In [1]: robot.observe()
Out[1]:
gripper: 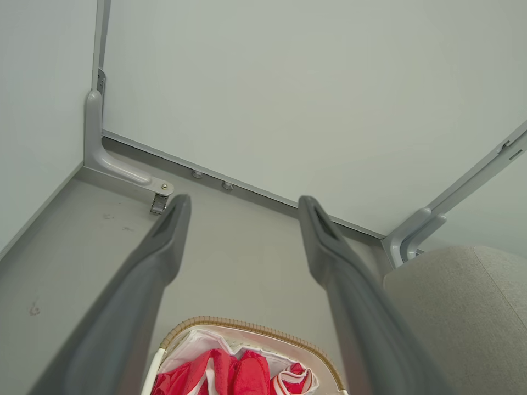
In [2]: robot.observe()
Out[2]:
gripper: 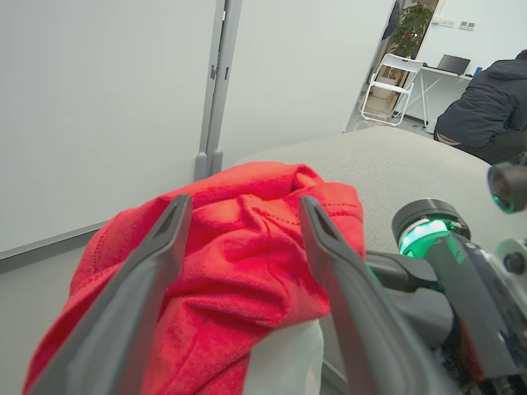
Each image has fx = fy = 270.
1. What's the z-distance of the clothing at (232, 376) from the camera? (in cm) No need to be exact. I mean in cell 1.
39 centimetres
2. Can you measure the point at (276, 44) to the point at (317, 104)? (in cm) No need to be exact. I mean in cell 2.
41 centimetres
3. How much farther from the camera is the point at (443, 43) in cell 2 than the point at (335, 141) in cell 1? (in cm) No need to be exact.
255 centimetres
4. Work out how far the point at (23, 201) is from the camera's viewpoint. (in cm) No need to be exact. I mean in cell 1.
38 centimetres
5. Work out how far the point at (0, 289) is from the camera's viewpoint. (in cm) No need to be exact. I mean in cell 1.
40 centimetres
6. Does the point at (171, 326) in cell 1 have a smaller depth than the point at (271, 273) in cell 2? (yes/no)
no
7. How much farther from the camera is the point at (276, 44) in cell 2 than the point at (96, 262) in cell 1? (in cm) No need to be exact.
34 centimetres
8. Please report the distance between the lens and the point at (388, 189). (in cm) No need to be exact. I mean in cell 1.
79 centimetres
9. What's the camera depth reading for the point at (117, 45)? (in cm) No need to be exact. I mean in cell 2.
51 centimetres
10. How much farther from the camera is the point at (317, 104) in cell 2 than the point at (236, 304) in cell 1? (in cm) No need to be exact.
60 centimetres
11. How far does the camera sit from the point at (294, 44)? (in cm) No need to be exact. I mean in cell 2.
90 centimetres
